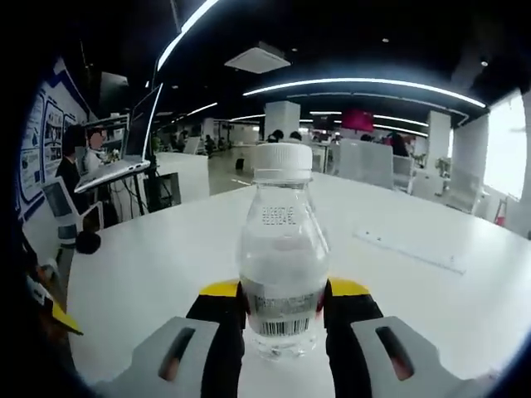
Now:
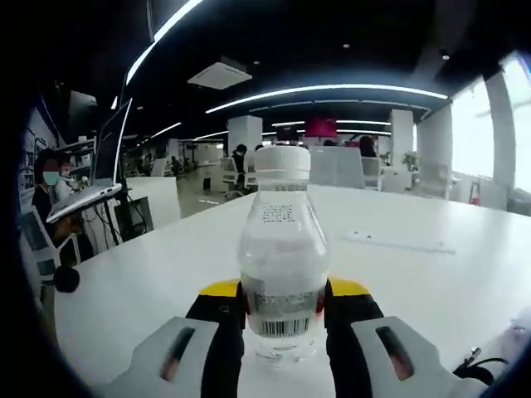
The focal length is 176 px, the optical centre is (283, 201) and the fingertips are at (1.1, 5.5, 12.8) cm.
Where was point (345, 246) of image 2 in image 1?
[355, 244]
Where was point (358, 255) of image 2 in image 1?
[363, 256]
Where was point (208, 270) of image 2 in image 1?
[223, 252]
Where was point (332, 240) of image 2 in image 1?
[342, 236]
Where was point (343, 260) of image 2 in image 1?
[352, 258]
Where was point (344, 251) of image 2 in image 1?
[353, 249]
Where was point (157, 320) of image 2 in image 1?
[168, 297]
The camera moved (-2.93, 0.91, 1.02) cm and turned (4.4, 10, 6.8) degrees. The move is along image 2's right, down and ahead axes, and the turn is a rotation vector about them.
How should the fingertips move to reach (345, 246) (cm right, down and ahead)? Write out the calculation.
In image 1: (355, 244)
Lens distortion: too large to triangulate
Estimated depth: about 34.5 cm
Right of the camera: about 13.0 cm
Down from the camera: about 9.4 cm
From the fingertips = (right, down, depth) - fingertips = (13.0, 9.4, 34.5) - (1.1, 5.5, 12.8) = (11.9, 3.9, 21.7) cm
Would closing now pinch that exact spot? no
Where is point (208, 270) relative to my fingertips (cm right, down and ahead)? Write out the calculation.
In image 1: (223, 252)
Lens distortion: too large to triangulate
Estimated depth: about 26.5 cm
Right of the camera: about -12.8 cm
Down from the camera: about 11.8 cm
From the fingertips = (right, down, depth) - fingertips = (-12.8, 11.8, 26.5) - (1.1, 5.5, 12.8) = (-13.9, 6.3, 13.7) cm
Would closing now pinch that exact spot? no
